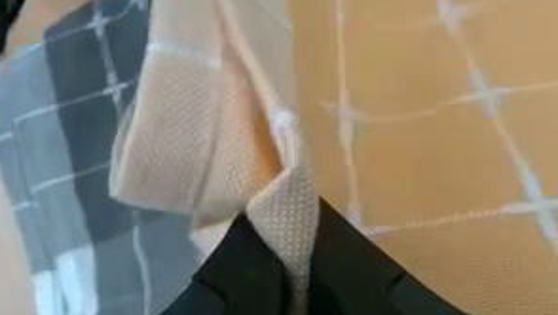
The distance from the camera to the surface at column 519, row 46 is 19.2 centimeters.
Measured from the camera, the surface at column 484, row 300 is 19.5 centimeters away.
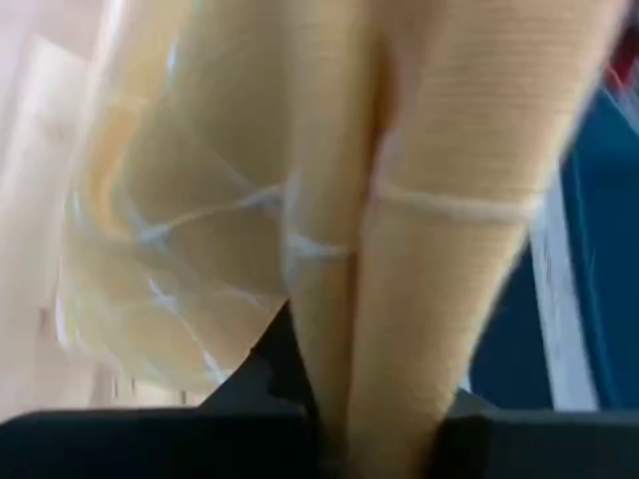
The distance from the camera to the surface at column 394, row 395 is 6.1 centimeters.
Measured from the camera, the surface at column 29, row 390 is 26.5 centimeters away.
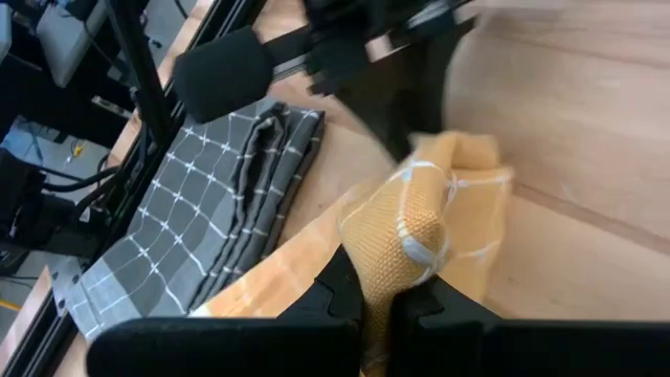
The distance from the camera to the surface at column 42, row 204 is 32.3 centimeters.
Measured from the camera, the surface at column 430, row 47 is 16.5 centimeters away.
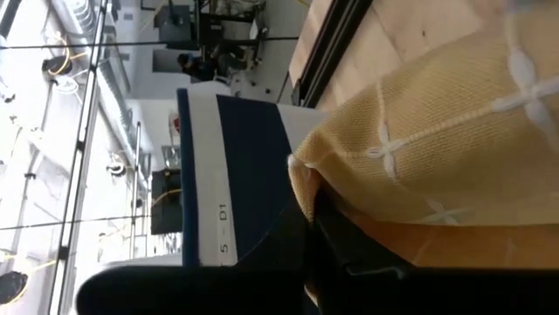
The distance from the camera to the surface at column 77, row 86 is 347.0 centimeters.
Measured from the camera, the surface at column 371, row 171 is 8.1 centimeters away.
